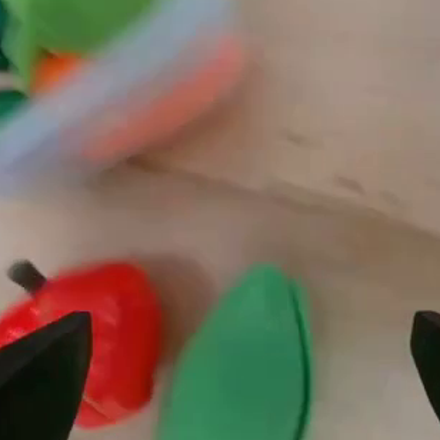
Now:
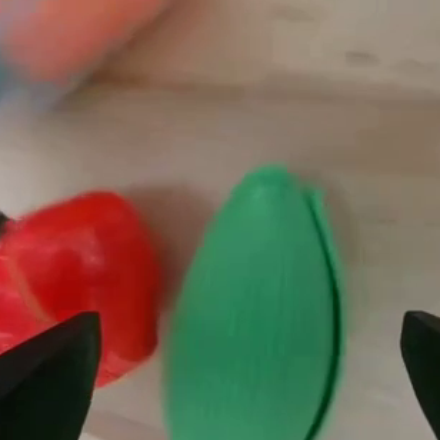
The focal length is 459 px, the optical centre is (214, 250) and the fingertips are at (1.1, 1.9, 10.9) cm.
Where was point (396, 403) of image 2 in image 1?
out of view
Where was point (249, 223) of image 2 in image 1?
[245, 311]
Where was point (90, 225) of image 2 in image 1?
[113, 292]
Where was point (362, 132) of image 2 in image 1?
[343, 242]
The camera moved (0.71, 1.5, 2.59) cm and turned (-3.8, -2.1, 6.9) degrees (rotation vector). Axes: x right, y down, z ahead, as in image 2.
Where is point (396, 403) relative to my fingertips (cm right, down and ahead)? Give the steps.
Match in image 1: out of view, so can't triangulate
Depth by eye: about 14.3 cm
Right of the camera = (x - centre x) * depth / focal length = (396 - 214) * 14.3 / 459 = 5.7 cm
Down from the camera = (y - centre y) * depth / focal length = (403 - 250) * 14.3 / 459 = 4.8 cm
From the fingertips = (right, down, depth) - fingertips = (5.7, 4.8, 14.3) - (1.1, 1.9, 10.9) = (4.6, 2.9, 3.4) cm
If I closed now, would that point be between the fingertips? no
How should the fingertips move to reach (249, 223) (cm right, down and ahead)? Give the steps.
Match in image 1: (245, 311)
Lens distortion: small
Without the rotation = (245, 311) rotated by (3.8, 2.1, -6.9) degrees = (267, 275)
Shift in y = 275 - 223 = 52 px
Pixels from centre = 275 - 250 = 25 px
Depth = (focal length * move down - pixels from centre * move ahead) / shift = (459 * 1.5 - 25 * 2.59) / 52 = (688.5 - 64.75) / 52 = 623.75 / 52 = 12.0 cm
Right of the camera = (x - centre x) * depth / focal length = (249 - 214) * 12.0 / 459 = 0.9 cm
Down from the camera = (y - centre y) * depth / focal length = (223 - 250) * 12.0 / 459 = -0.7 cm
From the fingertips = (right, down, depth) - fingertips = (0.9, -0.7, 12.0) - (1.1, 1.9, 10.9) = (-0.2, -2.6, 1.1) cm
If I closed now, would that point be between the fingertips? no
